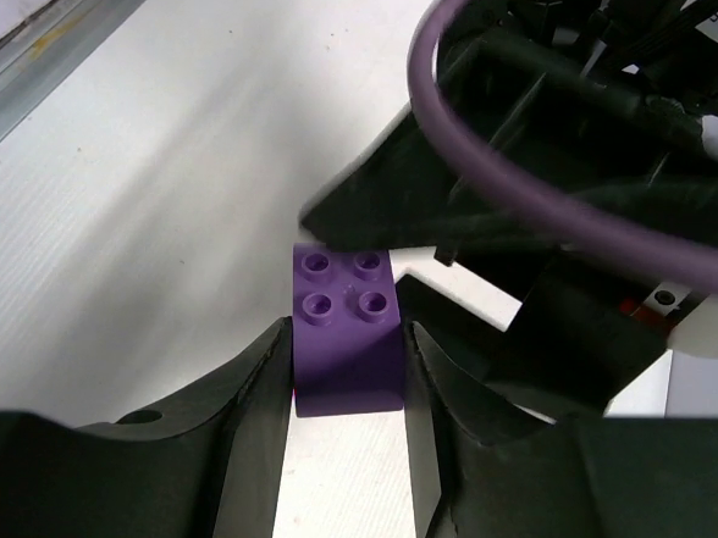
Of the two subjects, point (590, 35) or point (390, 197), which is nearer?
point (390, 197)

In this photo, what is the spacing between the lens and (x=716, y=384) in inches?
21.42

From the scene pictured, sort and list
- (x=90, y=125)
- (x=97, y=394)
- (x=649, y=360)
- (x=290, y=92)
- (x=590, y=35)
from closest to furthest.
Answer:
(x=649, y=360), (x=590, y=35), (x=97, y=394), (x=90, y=125), (x=290, y=92)

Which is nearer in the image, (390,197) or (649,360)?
(390,197)

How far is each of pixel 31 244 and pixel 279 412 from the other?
0.896ft

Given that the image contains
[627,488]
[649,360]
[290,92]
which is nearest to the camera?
[627,488]

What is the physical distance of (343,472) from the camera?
367 millimetres

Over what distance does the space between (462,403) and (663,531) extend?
0.056 m

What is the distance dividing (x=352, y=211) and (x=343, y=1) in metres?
0.448

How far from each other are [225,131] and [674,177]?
0.340 metres

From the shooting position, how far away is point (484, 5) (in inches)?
8.46

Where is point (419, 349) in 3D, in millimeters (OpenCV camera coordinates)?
(15, 20, 117)

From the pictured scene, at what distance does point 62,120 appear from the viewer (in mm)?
335

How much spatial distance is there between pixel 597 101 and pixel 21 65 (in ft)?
1.214

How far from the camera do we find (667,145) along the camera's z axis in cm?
12.0

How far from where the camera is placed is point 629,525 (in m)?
0.029

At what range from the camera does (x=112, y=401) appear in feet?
1.010

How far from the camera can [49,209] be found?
31.8cm

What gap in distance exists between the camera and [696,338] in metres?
0.172

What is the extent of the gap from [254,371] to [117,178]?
0.297 metres

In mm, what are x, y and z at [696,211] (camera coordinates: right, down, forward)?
(85, -15, 118)

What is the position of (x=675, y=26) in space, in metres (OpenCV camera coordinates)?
(0.116, -0.089, 0.173)

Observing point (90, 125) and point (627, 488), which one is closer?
point (627, 488)
